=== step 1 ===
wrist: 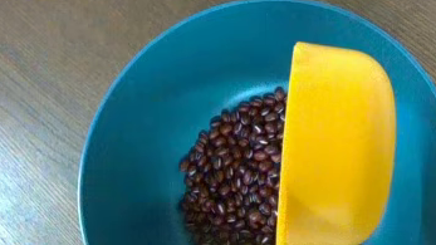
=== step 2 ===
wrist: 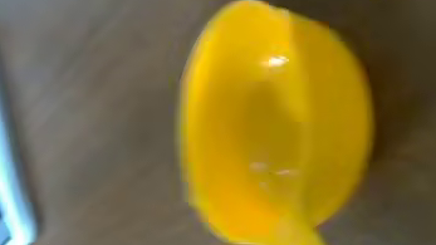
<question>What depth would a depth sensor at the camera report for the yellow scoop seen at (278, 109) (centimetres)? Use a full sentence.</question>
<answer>The z-distance from the camera to the yellow scoop seen at (278, 109) is 12.8 cm.</answer>
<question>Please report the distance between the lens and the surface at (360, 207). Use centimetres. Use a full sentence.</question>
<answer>Along the camera's viewing axis, the surface at (360, 207) is 12.0 cm out.</answer>
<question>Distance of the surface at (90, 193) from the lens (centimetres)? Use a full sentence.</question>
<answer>The surface at (90, 193) has a depth from the camera of 25.0 cm.</answer>
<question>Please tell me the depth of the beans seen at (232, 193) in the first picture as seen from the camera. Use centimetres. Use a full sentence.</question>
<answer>Measured from the camera, the beans seen at (232, 193) in the first picture is 23.5 cm away.</answer>
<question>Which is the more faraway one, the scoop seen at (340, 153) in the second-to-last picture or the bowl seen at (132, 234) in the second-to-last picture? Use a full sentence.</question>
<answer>When the scoop seen at (340, 153) in the second-to-last picture and the bowl seen at (132, 234) in the second-to-last picture are compared by camera distance, the farther is the bowl.</answer>
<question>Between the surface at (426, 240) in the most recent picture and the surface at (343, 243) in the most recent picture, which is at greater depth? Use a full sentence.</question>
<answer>Of the surface at (426, 240) in the most recent picture and the surface at (343, 243) in the most recent picture, the more remote from the camera is the surface at (343, 243) in the most recent picture.</answer>
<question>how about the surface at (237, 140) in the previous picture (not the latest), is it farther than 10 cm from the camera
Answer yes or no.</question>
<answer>Yes</answer>
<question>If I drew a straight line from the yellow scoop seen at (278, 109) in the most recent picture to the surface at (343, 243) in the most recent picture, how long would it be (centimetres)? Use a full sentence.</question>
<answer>A straight line from the yellow scoop seen at (278, 109) in the most recent picture to the surface at (343, 243) in the most recent picture would be 4.8 cm long.</answer>
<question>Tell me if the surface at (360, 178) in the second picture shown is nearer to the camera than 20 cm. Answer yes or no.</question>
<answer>Yes</answer>
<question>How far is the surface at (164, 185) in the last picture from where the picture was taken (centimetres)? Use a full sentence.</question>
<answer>Measured from the camera, the surface at (164, 185) in the last picture is 19.7 cm away.</answer>
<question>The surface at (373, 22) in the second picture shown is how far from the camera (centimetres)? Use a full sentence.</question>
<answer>The depth at the surface at (373, 22) in the second picture shown is 11.7 cm.</answer>
